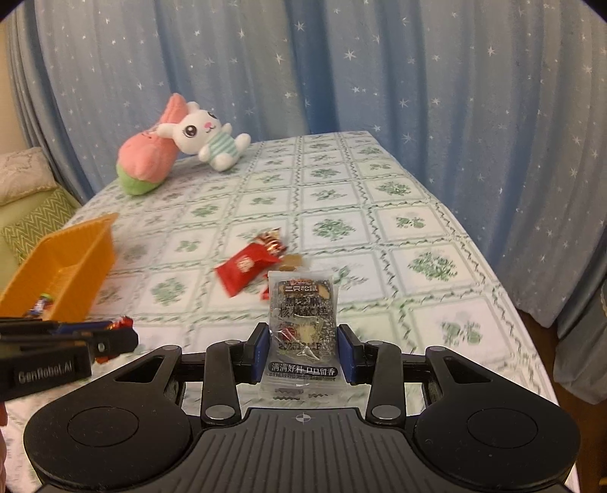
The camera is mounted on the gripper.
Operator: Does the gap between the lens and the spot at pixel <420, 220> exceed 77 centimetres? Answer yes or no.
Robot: No.
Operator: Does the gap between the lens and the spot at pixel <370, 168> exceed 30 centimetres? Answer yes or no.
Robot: Yes.
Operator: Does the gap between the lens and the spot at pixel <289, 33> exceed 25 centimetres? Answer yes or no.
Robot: Yes.
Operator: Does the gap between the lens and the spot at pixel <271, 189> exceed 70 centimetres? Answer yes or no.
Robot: No.
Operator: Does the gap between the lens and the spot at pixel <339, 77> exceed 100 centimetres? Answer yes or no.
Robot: No.
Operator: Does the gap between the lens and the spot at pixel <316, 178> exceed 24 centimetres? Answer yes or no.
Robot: Yes.
